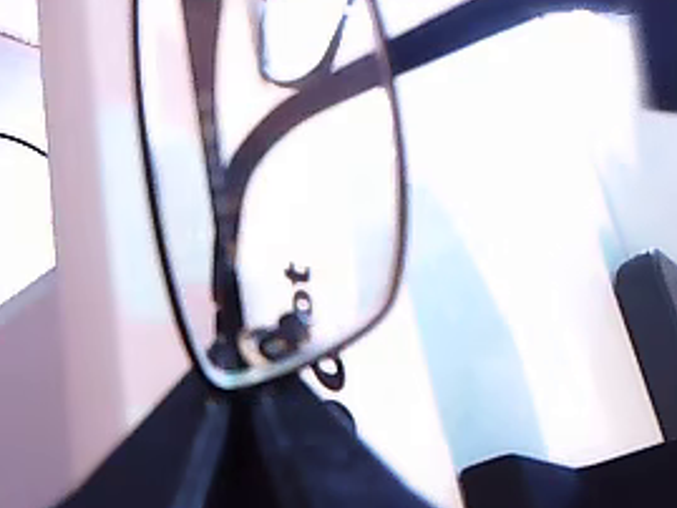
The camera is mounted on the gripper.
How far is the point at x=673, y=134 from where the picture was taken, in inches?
25 in from the camera.

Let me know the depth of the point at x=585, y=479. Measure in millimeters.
Maybe 376 mm.

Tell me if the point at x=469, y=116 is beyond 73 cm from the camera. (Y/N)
N

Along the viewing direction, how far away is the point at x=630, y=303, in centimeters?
Its depth is about 54 cm.

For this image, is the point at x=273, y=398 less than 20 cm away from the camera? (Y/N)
Y

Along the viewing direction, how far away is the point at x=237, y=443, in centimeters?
12 cm from the camera.

